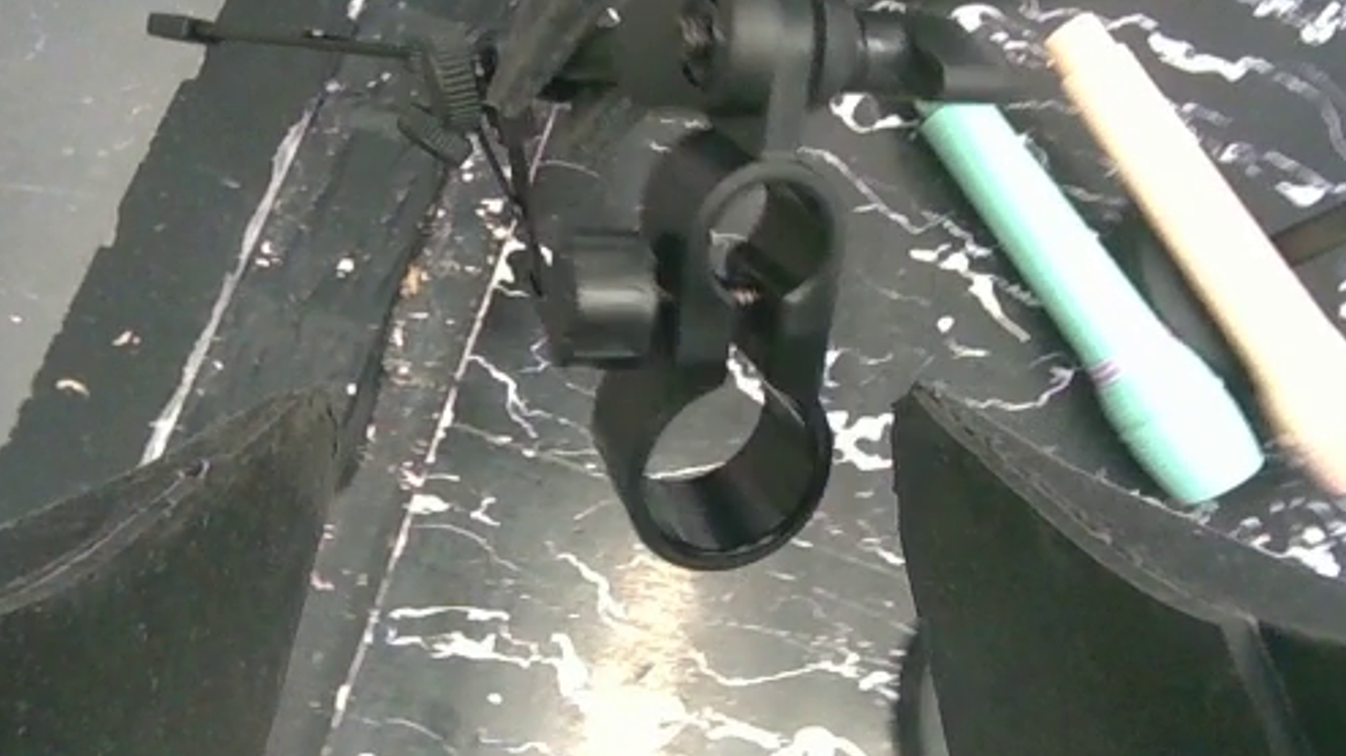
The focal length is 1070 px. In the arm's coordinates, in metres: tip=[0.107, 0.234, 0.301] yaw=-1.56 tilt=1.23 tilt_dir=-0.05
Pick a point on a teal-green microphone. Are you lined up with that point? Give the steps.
Teal-green microphone: pixel (1170, 406)
Where the gripper would land, going straight down: (608, 410)
Offset right in the image ≈ 0.274 m
Offset up in the image ≈ 0.067 m
Image right, in the arm's axes = (cos(yaw), sin(yaw)) = (cos(-1.56), sin(-1.56)) = (0.011, -1.000)
Image up, in the arm's axes = (-sin(yaw), cos(yaw)) = (1.000, 0.011)
Move = offset right · image right + offset up · image up = 0.274 · (0.011, -1.000) + 0.067 · (1.000, 0.011) = (0.070, -0.273) m
Goal = tip + move = (0.107, 0.234) + (0.070, -0.273) = (0.177, -0.039) m
Length of the move = √(0.070² + (-0.273)²) = 0.282 m
Lined up (within 0.02 m)? 0.282 ≥ 0.02, so no
